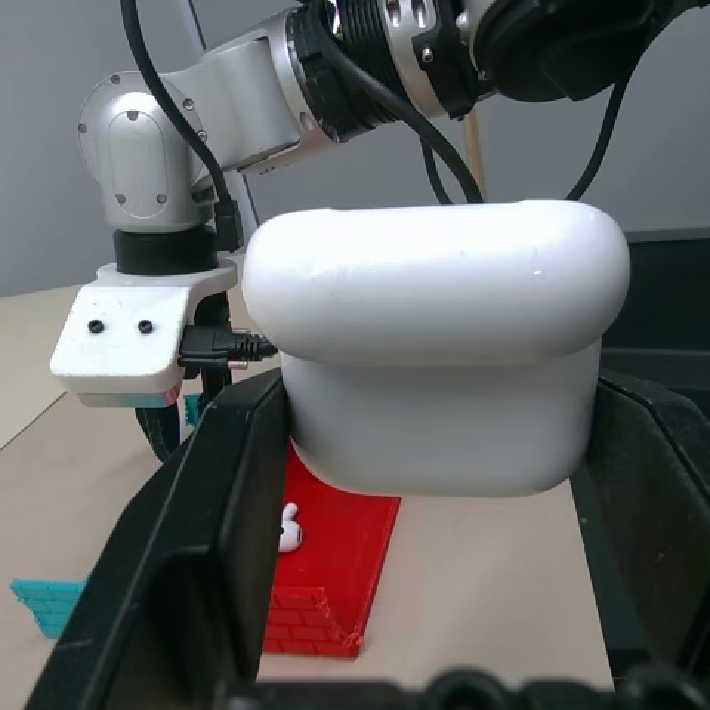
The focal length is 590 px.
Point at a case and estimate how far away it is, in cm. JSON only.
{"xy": [435, 357], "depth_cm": 7.8}
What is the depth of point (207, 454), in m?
0.074
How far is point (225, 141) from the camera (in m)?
0.261
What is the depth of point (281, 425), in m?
0.094
